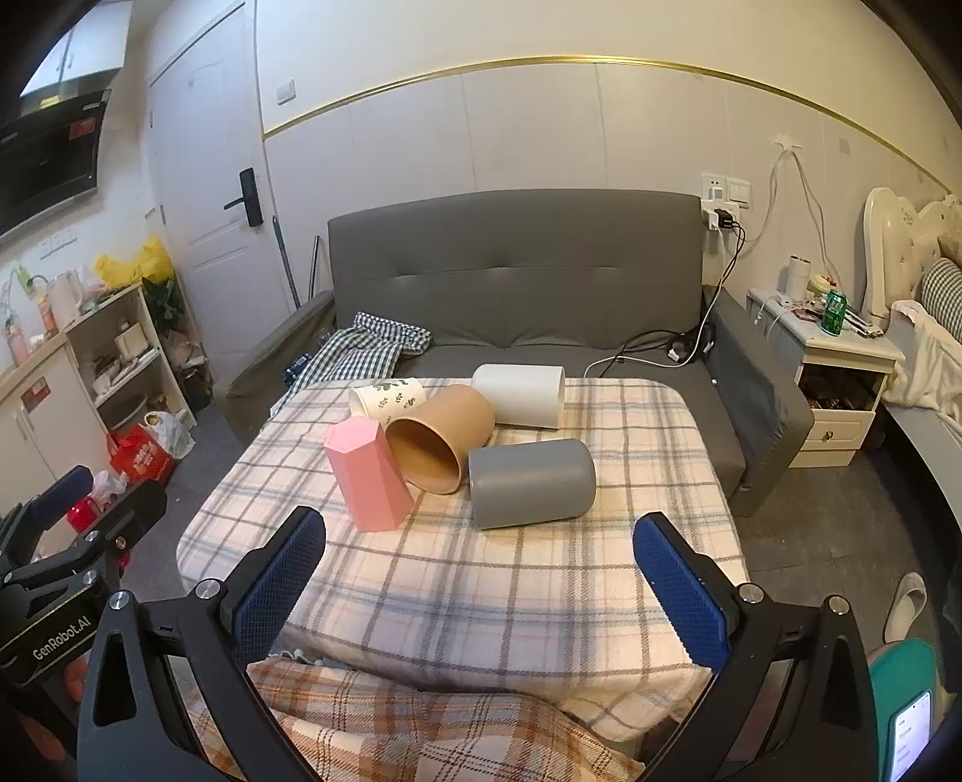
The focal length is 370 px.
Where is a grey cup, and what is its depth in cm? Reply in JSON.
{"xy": [533, 482], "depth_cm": 28.4}
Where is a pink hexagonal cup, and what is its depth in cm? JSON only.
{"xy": [376, 492], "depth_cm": 30.5}
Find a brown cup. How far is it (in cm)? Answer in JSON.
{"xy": [456, 411], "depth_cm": 34.9}
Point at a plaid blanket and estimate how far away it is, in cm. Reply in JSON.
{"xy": [549, 612], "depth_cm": 24.4}
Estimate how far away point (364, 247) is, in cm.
105.8
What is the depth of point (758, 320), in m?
0.874
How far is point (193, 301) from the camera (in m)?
1.493
